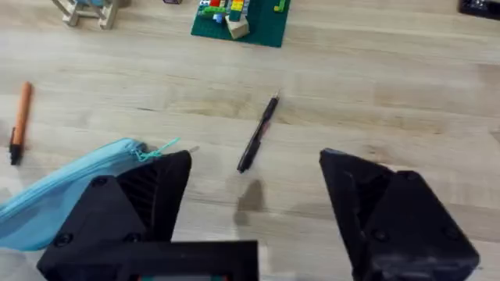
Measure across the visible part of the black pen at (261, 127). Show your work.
Real span ≈ 14.1 cm
Opposite edges: (241, 172), (277, 93)
Span in pixels = √((277 − 241)² + (172 − 93)²) = 87 px
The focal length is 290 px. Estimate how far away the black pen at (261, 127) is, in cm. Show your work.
Depth = focal length × real span / span in pixels = 290 × 14.1 / 87 = 47.0 cm
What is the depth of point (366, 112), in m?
0.446
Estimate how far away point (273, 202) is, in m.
0.417
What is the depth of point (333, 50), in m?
0.480
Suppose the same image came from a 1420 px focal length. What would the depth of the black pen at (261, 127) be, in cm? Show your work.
Depth = focal length × real span / span in pixels = 1420 × 14.1 / 87 = 230.1 cm
